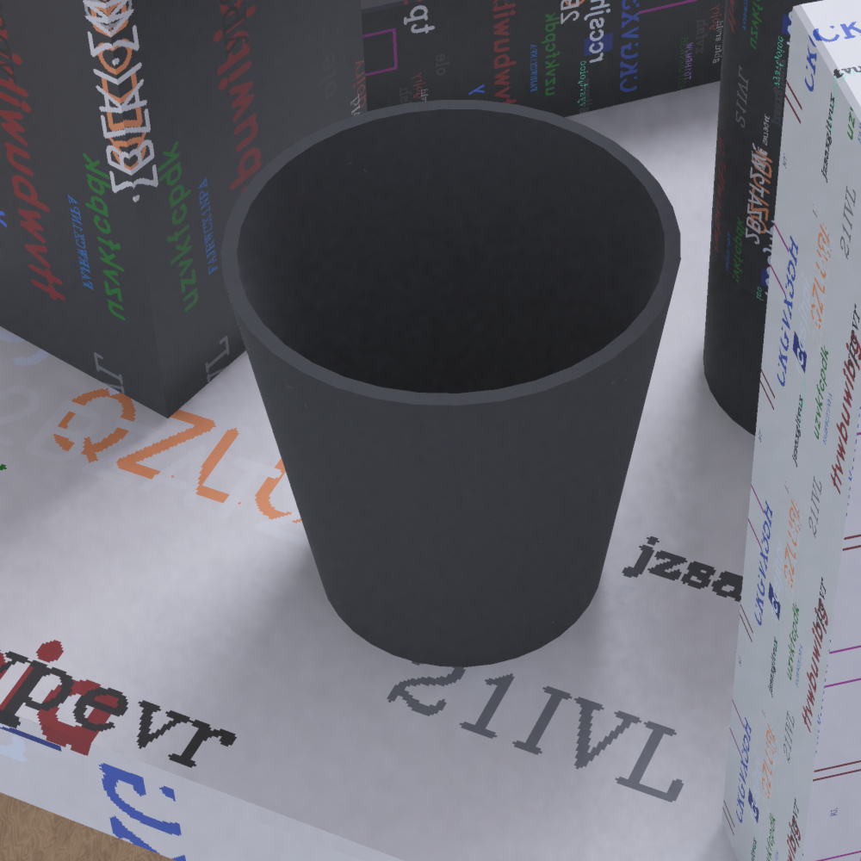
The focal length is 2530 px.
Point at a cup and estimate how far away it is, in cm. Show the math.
Location: (455, 304)
Endpoints: (354, 632), (488, 101)
Size in pixels = √((488 − 354)² + (632 − 101)²) = 548 px
True size ≈ 11.2 cm
Depth = focal length × true size / size in pixels = 2530 × 11.2 / 548 = 51.7 cm
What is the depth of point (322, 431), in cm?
46.2
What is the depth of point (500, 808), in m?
0.490
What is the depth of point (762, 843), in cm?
45.8
